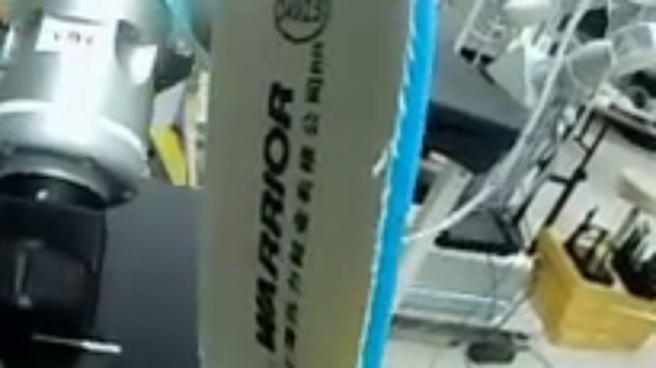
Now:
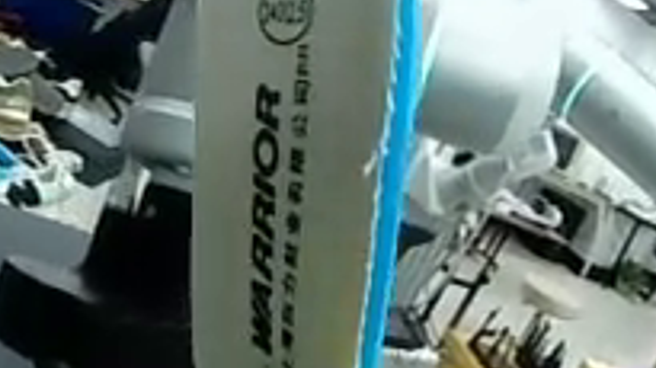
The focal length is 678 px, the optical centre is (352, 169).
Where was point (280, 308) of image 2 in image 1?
moved
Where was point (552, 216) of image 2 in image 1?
[652, 109]
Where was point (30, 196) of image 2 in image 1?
hidden
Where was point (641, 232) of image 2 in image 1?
out of view
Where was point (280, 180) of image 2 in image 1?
moved
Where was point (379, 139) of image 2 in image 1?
moved
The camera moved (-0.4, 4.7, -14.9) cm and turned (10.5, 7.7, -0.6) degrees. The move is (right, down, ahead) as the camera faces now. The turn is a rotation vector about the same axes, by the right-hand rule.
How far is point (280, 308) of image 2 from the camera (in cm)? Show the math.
Same point in image 1: it moved, so can't triangulate
Estimated depth: about 11.3 cm
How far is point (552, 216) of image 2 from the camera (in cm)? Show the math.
Same point in image 1: (652, 109)
Lens distortion: too large to triangulate
Estimated depth: about 272.0 cm
